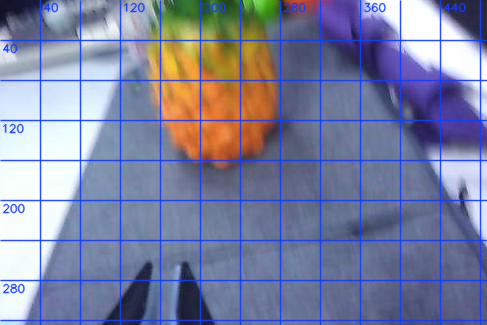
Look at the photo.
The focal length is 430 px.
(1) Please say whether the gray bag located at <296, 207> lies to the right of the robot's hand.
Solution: Yes
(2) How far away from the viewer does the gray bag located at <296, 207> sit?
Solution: About 0.297 m
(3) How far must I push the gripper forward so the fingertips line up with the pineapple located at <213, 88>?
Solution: About 0.204 m
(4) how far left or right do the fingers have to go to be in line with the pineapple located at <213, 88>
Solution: 0.009 m to the right
